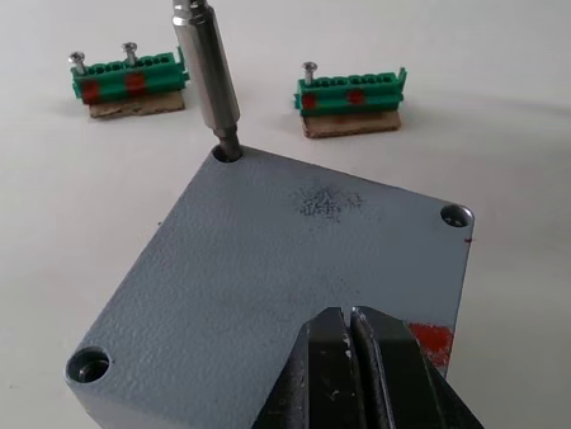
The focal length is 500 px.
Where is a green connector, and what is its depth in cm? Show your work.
Location: (354, 93)
Edges: (294, 101), (402, 88)
Size in the image = sqrt((402 - 294)^2 + (101 - 88)^2) = 109 px
True size ≈ 4.8 cm
Distance = focal length * true size / size in the image = 500 * 4.8 / 109 = 22.0 cm
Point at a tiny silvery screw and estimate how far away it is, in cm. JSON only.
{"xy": [78, 59], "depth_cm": 20.8}
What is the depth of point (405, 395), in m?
0.068
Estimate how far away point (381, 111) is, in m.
0.226
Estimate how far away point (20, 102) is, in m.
0.227
